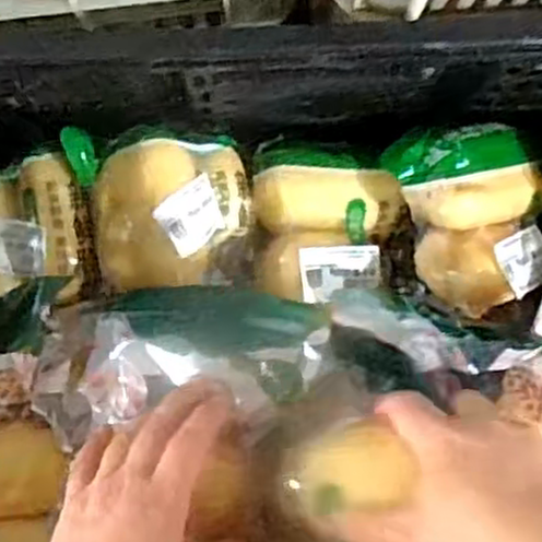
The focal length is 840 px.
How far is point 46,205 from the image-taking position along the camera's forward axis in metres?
0.596

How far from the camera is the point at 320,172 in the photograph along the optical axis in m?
0.623

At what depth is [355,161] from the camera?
65.2 centimetres

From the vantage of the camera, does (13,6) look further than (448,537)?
Yes

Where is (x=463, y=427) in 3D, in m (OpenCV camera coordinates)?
(0.099, 0.081, 0.448)

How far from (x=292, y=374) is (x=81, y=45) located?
0.261 meters

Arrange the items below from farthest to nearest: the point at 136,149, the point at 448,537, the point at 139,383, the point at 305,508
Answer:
the point at 136,149 → the point at 139,383 → the point at 305,508 → the point at 448,537

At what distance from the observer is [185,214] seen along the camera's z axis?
576mm

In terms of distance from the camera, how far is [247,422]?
0.508m

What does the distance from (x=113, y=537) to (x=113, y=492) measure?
0.028 metres

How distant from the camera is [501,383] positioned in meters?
0.577

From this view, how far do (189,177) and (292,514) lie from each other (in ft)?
0.799

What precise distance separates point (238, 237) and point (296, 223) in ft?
0.146

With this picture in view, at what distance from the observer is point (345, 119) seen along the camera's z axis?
0.629 m

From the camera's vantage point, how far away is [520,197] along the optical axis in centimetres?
62.0

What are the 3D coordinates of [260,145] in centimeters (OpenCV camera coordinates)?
(-0.9, -9.7, 65.2)

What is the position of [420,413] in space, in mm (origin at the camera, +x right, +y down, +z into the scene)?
(80, 77, 468)

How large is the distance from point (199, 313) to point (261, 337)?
42 mm

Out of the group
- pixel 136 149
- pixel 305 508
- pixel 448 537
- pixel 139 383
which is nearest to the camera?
pixel 448 537

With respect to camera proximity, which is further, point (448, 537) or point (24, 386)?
point (24, 386)

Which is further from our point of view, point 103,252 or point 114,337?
point 103,252

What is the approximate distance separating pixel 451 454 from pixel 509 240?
0.227 meters

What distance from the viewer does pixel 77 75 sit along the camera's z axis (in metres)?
0.570
